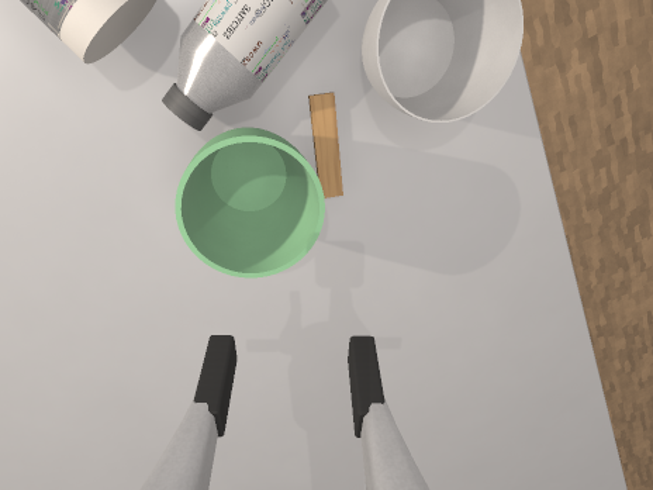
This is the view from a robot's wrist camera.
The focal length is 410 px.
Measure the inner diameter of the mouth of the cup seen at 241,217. 7.8cm
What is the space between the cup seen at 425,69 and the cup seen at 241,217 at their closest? 6.2cm
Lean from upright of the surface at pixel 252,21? 87 degrees
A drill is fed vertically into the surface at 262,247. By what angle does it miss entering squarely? 86 degrees
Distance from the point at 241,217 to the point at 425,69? 17.6cm
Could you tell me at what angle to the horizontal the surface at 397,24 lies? 0 degrees
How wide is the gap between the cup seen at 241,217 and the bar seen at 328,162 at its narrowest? 2.0cm
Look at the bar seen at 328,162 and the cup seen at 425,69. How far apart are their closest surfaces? 2.5cm
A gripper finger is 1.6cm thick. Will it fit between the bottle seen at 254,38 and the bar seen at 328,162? Yes
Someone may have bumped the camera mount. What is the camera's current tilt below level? 65 degrees
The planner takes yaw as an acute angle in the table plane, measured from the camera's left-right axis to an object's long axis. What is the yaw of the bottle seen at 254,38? 47 degrees
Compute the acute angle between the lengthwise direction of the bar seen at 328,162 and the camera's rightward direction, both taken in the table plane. 84 degrees
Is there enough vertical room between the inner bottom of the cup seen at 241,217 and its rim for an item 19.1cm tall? No
